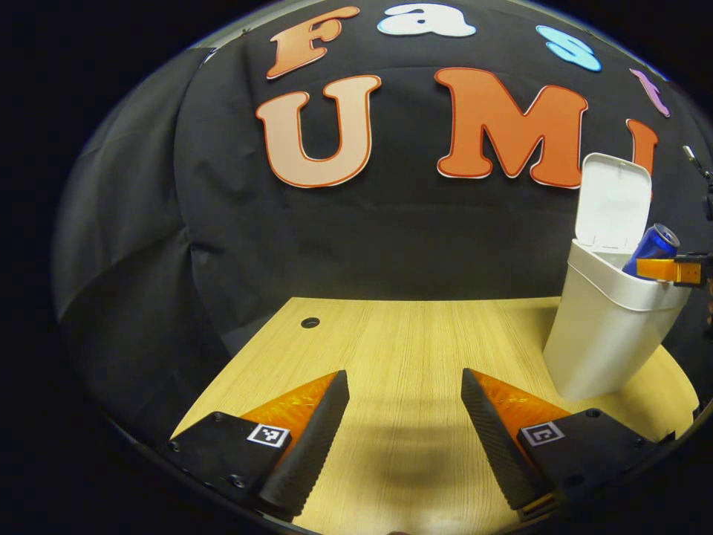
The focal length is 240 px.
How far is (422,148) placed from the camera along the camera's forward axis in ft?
1.366

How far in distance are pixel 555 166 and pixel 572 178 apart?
0.056m

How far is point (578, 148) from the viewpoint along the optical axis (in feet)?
0.963

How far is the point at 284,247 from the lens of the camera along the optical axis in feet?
2.029

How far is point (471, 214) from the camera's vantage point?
18.06 inches

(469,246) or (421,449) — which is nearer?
(421,449)

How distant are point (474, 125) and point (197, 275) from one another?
0.764 m

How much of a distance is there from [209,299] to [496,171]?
80.1 centimetres

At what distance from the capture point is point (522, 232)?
44.3cm

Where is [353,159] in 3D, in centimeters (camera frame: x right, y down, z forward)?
(-1.5, -26.0, 46.0)

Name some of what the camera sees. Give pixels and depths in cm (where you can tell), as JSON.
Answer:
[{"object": "bare wooden table", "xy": [404, 342], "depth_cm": 49.2}, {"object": "white garbage bin", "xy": [608, 334]}, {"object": "can", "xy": [650, 250]}]

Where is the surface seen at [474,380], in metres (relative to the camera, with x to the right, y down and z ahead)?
(0.066, 0.076, 0.112)

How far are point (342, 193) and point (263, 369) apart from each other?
470mm

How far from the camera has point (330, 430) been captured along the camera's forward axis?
3.82 inches

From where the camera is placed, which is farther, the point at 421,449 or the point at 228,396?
the point at 228,396

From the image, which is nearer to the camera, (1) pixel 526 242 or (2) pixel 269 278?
(1) pixel 526 242

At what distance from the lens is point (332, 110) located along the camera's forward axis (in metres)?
0.412

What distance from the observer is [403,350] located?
0.468 m
